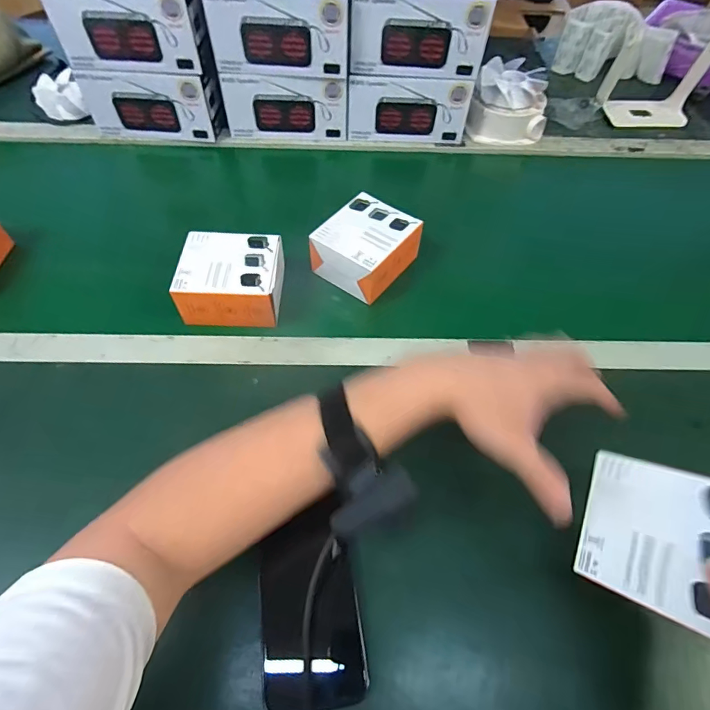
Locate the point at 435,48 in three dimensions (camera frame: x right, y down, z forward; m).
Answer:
(0.114, -0.433, 0.614)

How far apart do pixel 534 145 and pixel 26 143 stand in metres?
0.84

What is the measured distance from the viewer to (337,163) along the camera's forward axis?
2.570ft

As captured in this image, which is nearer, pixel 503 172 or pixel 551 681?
pixel 551 681

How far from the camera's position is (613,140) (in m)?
0.76

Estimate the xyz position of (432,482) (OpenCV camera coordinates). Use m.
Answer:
(0.071, 0.118, 0.400)

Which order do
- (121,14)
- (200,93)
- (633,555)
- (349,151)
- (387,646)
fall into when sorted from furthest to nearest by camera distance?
1. (349,151)
2. (200,93)
3. (121,14)
4. (387,646)
5. (633,555)

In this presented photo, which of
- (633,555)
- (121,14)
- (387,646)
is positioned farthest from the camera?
(121,14)

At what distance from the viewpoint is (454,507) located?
39.3 centimetres

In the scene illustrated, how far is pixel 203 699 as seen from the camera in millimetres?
321

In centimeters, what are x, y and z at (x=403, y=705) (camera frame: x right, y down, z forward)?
(3.8, 26.9, 33.3)

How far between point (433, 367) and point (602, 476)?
0.530 feet

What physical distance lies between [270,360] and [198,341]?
9.0 cm

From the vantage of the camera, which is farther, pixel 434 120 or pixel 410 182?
pixel 410 182

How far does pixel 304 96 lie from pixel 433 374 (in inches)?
21.71

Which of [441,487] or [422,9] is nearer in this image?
[441,487]

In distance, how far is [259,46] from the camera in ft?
2.00

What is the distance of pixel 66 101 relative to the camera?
0.72m

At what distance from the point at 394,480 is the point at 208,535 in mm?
138

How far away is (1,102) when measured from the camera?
2.512ft

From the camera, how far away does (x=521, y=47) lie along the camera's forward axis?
914 millimetres

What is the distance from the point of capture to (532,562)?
0.38 meters

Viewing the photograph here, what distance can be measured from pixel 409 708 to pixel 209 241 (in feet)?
1.64
